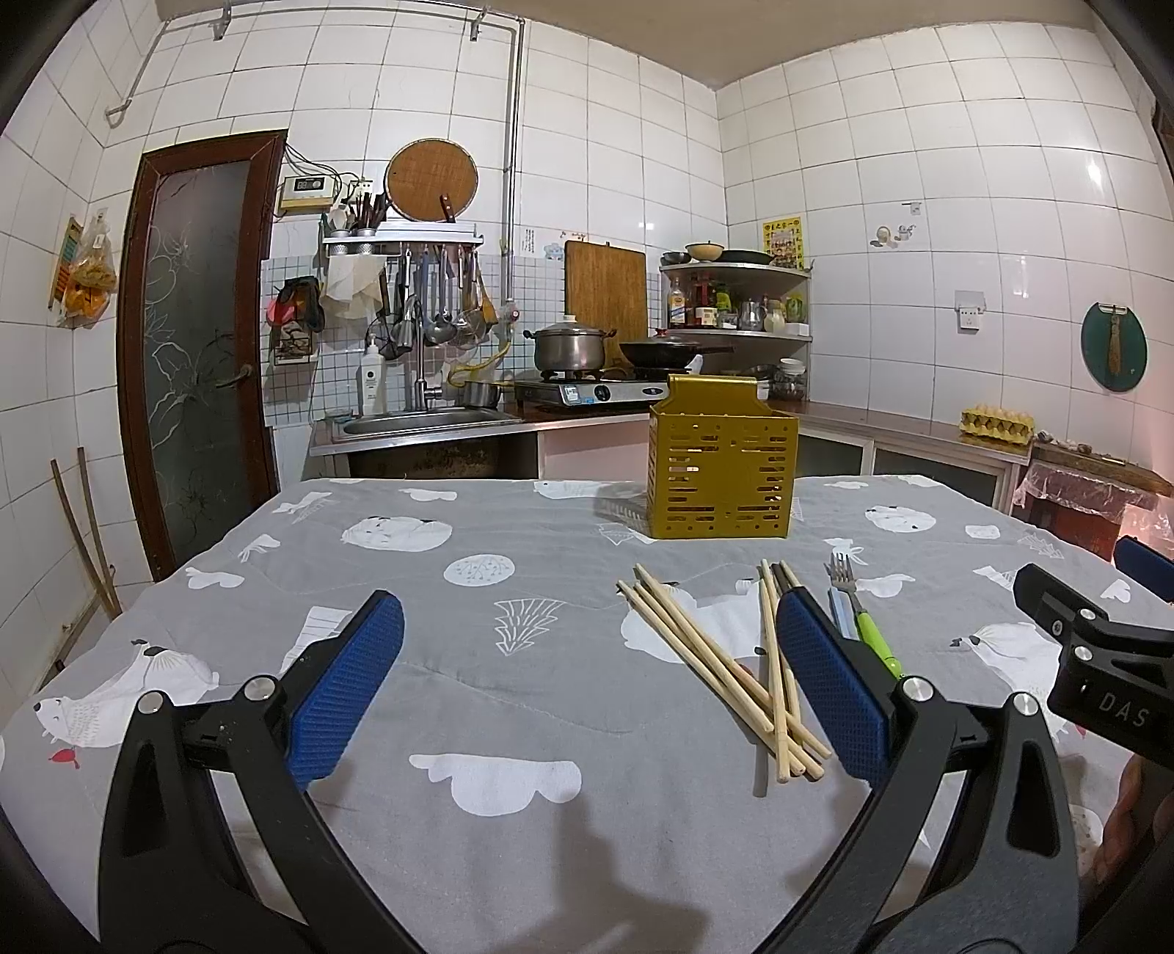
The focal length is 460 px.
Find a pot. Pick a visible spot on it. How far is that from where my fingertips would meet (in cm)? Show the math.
Where the fingertips would meet: at (586, 585), depth ≈ 13.1 cm
Pot: at (569, 348), depth ≈ 146.3 cm
Forward = object depth - fingertip depth = 146.3 - 13.1 = 133.2 cm
Right of the fingertips ≈ -5.7 cm
Down from the fingertips ≈ -42.5 cm
Total distance = √(forward² + right² + down²) = √(133.2² + (-5.7)² + (-42.5)²) = 139.9 cm
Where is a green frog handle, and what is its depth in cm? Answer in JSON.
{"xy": [863, 617], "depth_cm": 28.0}
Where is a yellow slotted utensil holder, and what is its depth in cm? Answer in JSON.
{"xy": [721, 468], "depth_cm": 44.3}
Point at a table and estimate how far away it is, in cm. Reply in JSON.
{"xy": [514, 823], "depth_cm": 14.6}
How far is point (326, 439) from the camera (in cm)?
101.7
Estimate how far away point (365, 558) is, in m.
0.38
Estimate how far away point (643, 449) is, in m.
1.53
